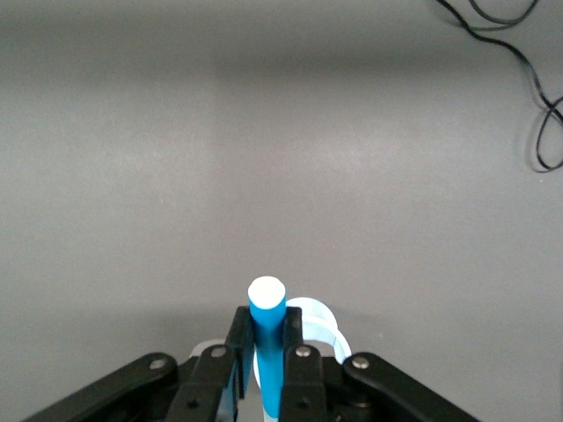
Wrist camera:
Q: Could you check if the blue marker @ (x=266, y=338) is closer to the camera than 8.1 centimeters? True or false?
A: false
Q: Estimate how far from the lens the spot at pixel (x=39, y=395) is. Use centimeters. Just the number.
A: 41.3
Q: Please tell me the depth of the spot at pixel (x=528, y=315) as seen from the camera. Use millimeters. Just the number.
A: 389
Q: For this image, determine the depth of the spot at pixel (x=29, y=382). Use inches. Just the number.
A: 16.3
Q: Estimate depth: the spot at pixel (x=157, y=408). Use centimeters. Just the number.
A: 10.6
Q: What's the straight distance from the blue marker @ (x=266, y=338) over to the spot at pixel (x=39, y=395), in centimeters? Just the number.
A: 42.9
